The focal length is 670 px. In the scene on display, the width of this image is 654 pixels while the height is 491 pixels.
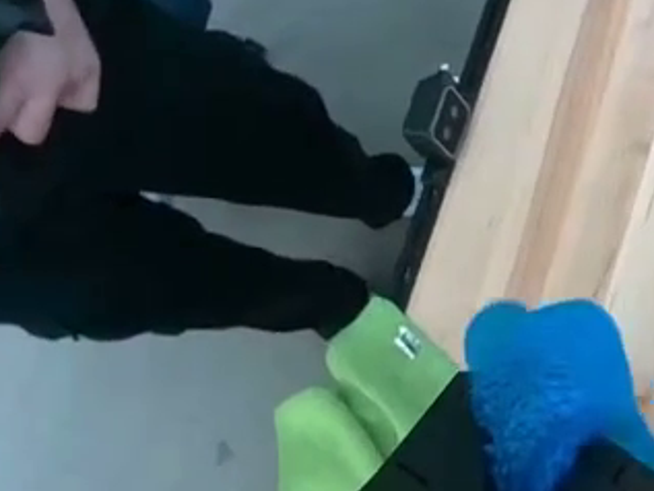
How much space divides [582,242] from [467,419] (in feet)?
1.33

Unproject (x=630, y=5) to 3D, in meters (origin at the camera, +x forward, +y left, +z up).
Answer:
(0.486, -0.229, 0.182)

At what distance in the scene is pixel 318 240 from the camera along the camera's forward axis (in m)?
1.54

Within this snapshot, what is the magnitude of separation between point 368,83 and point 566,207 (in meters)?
1.22

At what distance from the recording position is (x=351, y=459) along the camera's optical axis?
1.546 feet

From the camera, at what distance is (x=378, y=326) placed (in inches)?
19.80

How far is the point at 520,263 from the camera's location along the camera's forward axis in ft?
1.55

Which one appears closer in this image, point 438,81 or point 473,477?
point 473,477

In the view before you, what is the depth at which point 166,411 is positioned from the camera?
5.381ft

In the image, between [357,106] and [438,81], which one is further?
[357,106]

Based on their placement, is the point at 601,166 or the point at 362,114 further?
the point at 362,114

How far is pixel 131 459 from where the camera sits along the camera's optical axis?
65.02 inches

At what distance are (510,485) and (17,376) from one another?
203.7 centimetres

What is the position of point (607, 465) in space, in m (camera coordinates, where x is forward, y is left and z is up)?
(0.068, -0.030, -0.024)

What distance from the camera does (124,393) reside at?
171.4cm

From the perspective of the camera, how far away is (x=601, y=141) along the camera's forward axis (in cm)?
46.7

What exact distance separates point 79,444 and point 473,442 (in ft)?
6.03

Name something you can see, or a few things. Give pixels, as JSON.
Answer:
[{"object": "person", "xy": [93, 186]}]
